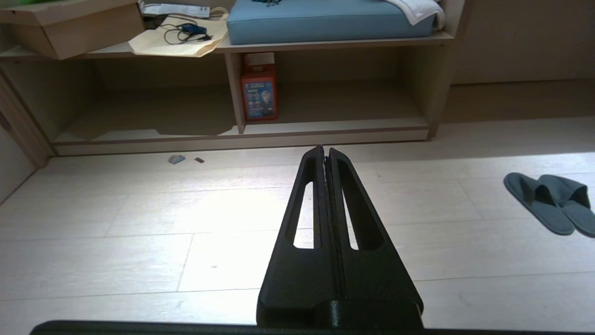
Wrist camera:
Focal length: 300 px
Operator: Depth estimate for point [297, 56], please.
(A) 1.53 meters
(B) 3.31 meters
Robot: A
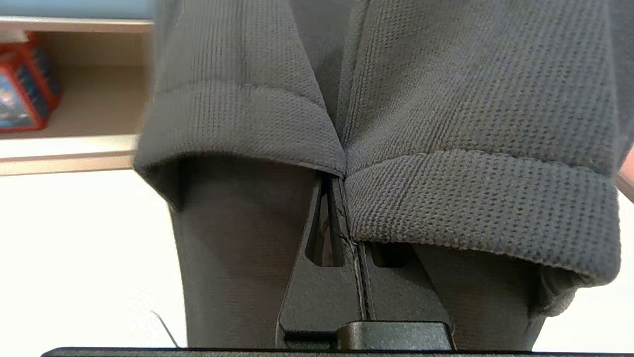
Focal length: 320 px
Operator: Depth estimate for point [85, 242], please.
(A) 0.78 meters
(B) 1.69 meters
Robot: A
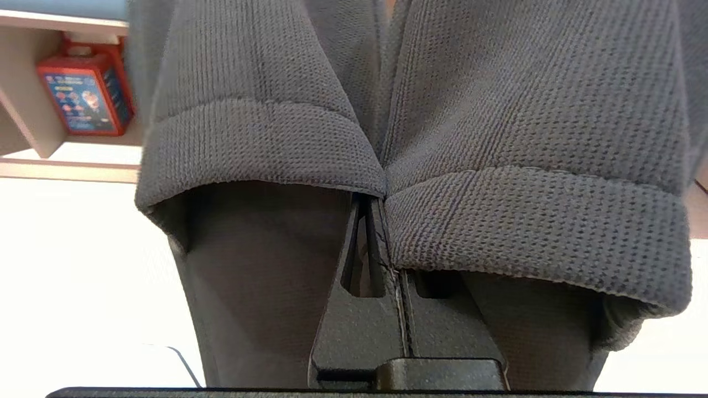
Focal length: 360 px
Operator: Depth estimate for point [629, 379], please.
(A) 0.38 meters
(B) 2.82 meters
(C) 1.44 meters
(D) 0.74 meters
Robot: D
